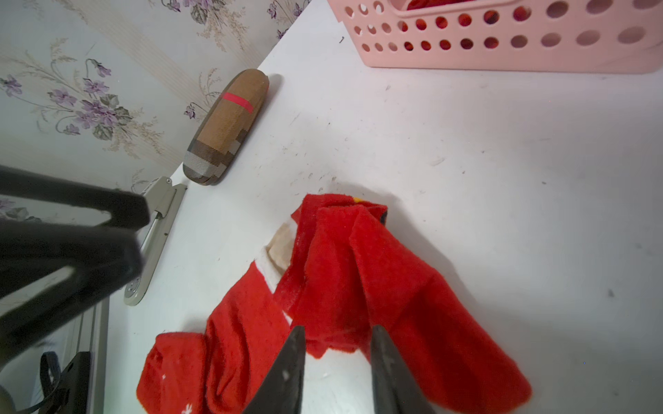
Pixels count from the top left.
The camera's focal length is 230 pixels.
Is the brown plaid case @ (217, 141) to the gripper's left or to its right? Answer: left
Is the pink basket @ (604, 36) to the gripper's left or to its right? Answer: right
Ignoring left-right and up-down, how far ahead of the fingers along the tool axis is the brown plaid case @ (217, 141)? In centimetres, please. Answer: 21.7
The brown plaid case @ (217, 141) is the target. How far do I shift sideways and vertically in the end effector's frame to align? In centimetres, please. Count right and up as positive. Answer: (-14.1, 2.8)
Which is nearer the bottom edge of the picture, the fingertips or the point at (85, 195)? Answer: the fingertips
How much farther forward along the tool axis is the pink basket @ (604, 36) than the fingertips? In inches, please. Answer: 2.9
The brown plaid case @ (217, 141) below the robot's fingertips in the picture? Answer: no
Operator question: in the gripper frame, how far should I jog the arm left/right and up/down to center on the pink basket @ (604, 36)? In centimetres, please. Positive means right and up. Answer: (13.0, 10.6)
